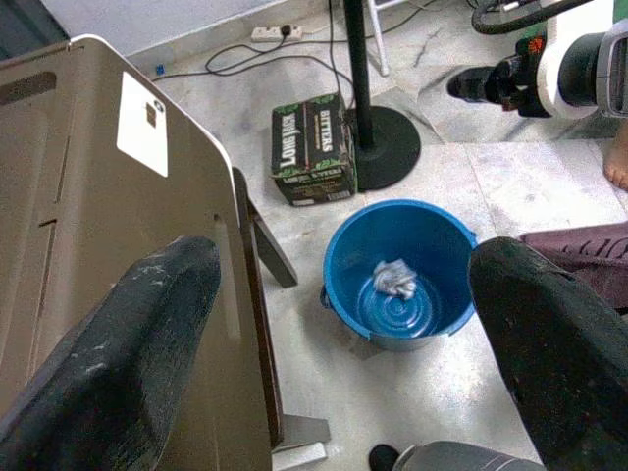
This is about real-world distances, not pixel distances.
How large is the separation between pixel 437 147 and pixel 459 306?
1.596 ft

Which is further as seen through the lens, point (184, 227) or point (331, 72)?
point (331, 72)

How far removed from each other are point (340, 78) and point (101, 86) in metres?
1.005

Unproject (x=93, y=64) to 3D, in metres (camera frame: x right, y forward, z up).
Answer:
(-0.178, 0.315, 0.137)

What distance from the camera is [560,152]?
99.2cm

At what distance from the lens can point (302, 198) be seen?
100.4 centimetres

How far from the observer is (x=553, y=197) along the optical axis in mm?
943

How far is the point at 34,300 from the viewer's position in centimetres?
21.8

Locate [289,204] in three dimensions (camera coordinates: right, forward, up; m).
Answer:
(-0.072, 1.042, 0.082)

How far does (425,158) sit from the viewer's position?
40.94 inches

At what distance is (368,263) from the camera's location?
0.872 meters

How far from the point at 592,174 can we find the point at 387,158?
0.489m

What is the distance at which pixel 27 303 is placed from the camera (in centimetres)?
21.9

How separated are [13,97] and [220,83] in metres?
1.034

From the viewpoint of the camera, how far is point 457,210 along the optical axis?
3.157ft

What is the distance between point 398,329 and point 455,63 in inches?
31.85

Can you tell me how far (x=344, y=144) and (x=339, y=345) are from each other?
45.1cm

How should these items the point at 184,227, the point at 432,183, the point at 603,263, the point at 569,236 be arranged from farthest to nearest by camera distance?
the point at 432,183 → the point at 569,236 → the point at 603,263 → the point at 184,227

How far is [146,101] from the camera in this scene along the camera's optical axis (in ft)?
1.154

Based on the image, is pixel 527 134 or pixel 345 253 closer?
pixel 345 253

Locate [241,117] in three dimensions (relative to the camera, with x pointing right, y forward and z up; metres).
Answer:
(-0.229, 1.205, 0.359)

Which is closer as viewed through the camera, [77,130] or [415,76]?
[77,130]

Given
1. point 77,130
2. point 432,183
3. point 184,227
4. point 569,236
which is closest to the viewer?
point 77,130
